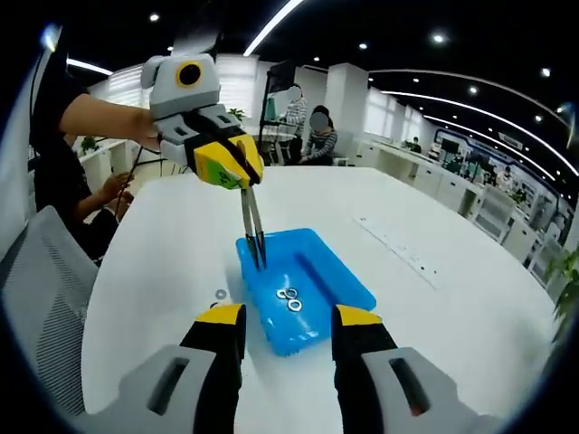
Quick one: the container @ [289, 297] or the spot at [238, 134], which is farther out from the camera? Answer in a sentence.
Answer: Between the container @ [289, 297] and the spot at [238, 134], the one that lies farther from the camera is the container @ [289, 297].
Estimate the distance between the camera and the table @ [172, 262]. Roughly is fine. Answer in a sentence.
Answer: The image puts the table @ [172, 262] at a depth of 262 mm.
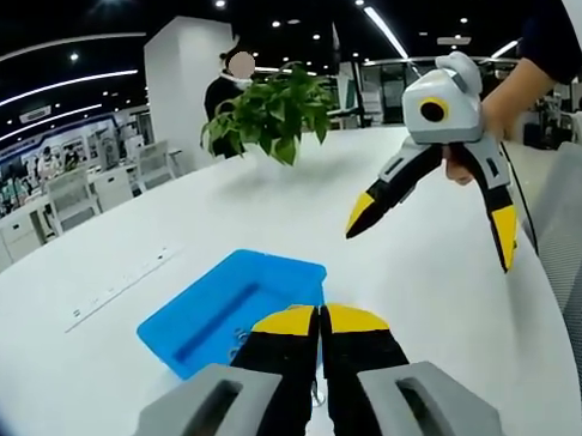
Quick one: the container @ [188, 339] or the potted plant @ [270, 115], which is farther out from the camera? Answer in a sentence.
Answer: Between the container @ [188, 339] and the potted plant @ [270, 115], the one that lies farther from the camera is the potted plant.
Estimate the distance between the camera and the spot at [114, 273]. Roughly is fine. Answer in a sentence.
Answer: The image puts the spot at [114, 273] at a depth of 374 mm.
